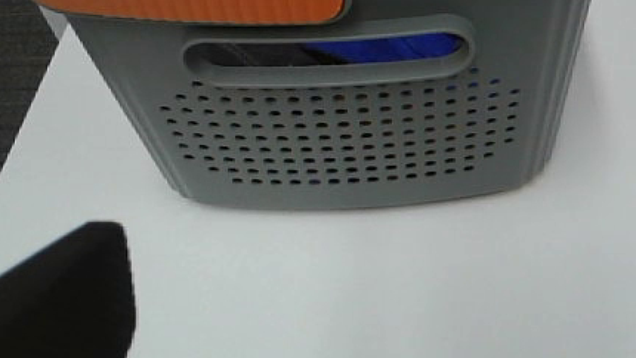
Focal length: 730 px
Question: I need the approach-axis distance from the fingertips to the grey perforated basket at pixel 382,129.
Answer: 22.0 cm.

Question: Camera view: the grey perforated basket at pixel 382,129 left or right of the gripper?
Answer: From what I can see, left.

